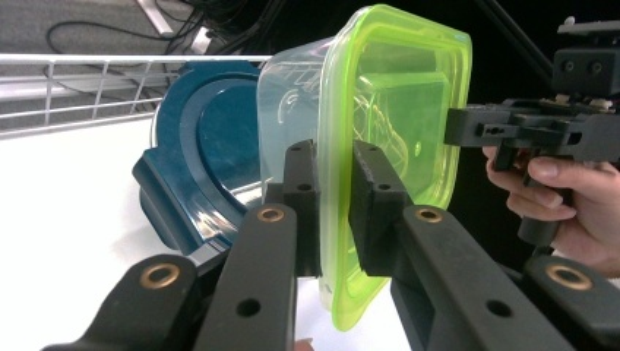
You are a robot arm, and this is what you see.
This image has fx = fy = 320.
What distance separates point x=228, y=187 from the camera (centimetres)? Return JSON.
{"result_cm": 15.8}
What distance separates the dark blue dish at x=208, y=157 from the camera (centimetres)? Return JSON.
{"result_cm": 16.1}
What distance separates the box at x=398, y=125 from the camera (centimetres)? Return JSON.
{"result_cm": 19.1}
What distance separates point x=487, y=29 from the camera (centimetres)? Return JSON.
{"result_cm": 111.0}
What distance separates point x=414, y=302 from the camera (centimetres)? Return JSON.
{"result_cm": 7.5}
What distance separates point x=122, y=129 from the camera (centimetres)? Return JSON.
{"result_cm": 21.6}
